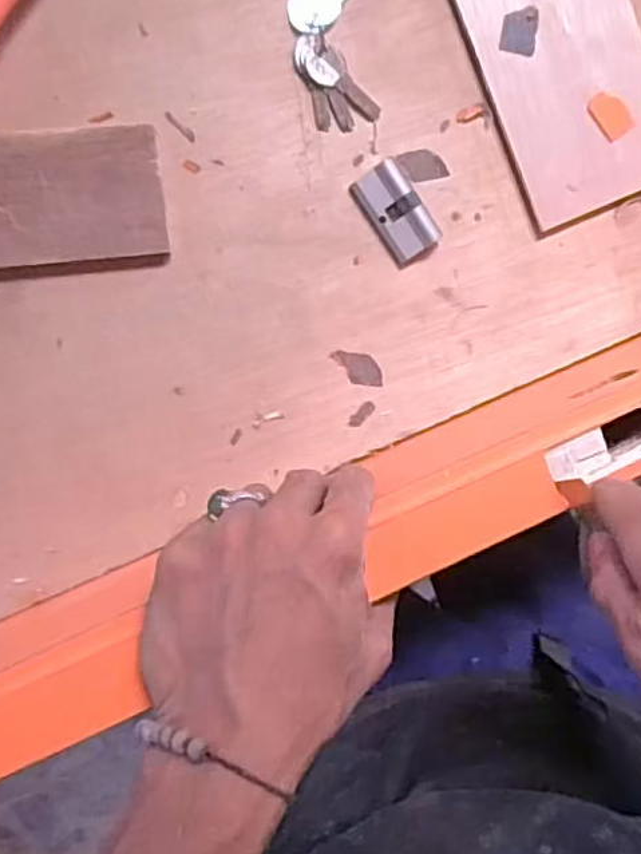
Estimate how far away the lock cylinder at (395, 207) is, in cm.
48.0
